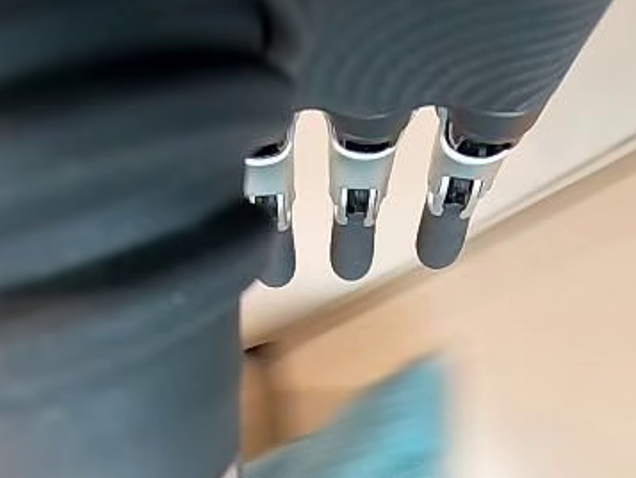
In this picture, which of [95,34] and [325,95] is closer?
[95,34]

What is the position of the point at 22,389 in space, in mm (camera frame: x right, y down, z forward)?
(-27, 14, 49)

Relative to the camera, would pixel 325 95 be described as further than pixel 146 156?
Yes

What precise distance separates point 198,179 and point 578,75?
197 mm

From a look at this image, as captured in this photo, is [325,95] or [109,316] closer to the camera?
[109,316]

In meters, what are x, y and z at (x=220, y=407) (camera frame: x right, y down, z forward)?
(-0.011, 0.020, 0.061)

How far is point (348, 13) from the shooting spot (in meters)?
0.066

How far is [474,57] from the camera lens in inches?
3.02

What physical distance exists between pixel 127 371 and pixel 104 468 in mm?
11

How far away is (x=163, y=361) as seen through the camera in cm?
5.4

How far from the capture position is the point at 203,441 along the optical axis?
0.059m

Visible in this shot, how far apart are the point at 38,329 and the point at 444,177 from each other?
0.115 meters

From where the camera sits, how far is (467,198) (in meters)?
0.153

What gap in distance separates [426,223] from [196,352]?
12.4 cm

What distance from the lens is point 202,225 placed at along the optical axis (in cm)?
5.5

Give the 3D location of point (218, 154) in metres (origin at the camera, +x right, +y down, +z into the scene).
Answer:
(-0.010, -0.008, 0.055)

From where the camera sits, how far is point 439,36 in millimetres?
72

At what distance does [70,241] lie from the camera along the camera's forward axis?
0.157 ft

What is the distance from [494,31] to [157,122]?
4.6 cm

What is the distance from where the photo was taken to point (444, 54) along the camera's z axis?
75mm

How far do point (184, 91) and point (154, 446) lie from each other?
1.40 inches
